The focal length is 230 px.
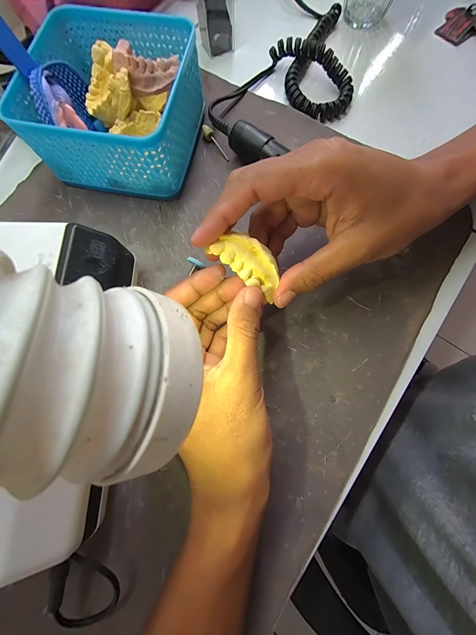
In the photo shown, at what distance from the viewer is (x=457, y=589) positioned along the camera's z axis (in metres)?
0.15

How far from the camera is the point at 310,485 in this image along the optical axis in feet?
0.57

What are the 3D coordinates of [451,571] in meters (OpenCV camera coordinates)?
(0.143, 0.171, 0.161)

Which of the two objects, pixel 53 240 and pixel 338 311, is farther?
pixel 338 311

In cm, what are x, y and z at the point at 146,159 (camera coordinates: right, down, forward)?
(-7.2, -12.4, 18.2)

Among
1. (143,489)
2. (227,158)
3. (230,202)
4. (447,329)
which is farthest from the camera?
(447,329)

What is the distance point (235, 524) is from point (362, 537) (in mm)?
258

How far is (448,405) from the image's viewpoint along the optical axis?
25.5 centimetres

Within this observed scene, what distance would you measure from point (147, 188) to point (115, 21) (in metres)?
0.14

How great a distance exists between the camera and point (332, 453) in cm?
17.7

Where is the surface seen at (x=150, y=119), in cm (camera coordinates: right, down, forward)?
(-7.9, -17.9, 20.9)

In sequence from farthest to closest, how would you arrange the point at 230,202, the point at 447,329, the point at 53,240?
the point at 447,329 > the point at 53,240 > the point at 230,202

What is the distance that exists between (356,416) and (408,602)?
0.14 metres

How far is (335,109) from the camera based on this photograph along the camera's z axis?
0.24 meters

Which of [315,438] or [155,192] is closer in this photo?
[315,438]

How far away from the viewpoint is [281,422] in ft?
0.60

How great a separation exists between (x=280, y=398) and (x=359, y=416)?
2.43 inches

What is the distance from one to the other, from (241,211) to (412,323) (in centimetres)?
17.2

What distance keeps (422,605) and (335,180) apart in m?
0.29

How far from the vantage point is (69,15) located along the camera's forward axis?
200 millimetres

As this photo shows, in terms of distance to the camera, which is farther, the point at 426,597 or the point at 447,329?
the point at 447,329

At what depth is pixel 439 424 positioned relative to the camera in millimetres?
252

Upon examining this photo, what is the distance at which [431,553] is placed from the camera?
6.89 inches
